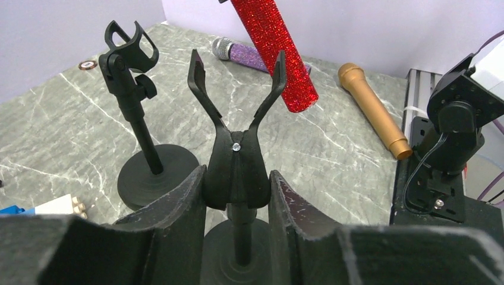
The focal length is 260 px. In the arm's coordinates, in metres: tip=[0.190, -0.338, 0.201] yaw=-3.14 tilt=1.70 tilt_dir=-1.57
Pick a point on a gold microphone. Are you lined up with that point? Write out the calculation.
Gold microphone: at (371, 110)
Where the gripper would land if it went straight down: (240, 174)
Offset right in the picture: about 0.212 m
Offset up in the picture: about 0.274 m
Picture right, in the arm's axes = (cos(yaw), sin(yaw)) = (cos(-3.14), sin(-3.14)) = (-1.000, -0.002)
Picture up, in the arm's axes = (-sin(yaw), cos(yaw)) = (0.002, -1.000)
Move = offset right * picture right + offset up * picture up = 0.212 * (-1.000, -0.002) + 0.274 * (0.002, -1.000) = (-0.211, -0.274) m
Goal = tip + move = (0.190, -0.338) + (-0.211, -0.274) = (-0.021, -0.612) m
Distance to move = sqrt((-0.211)^2 + (-0.274)^2) = 0.346 m
Lined up (within 0.02 m)? 0.346 >= 0.02, so no
